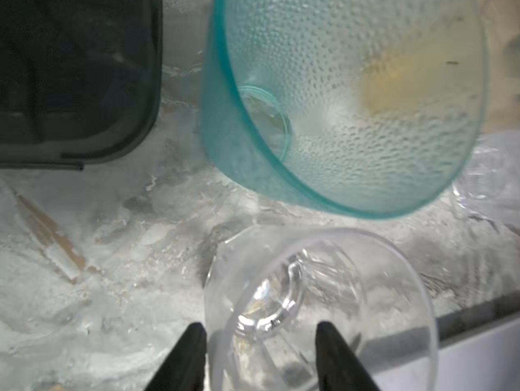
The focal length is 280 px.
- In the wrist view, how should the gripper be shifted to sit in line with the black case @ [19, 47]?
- 7.3 centimetres to the left and 8.4 centimetres up should do it.
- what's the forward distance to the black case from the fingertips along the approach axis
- 2.8 centimetres forward.
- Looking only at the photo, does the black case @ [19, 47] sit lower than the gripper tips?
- No.
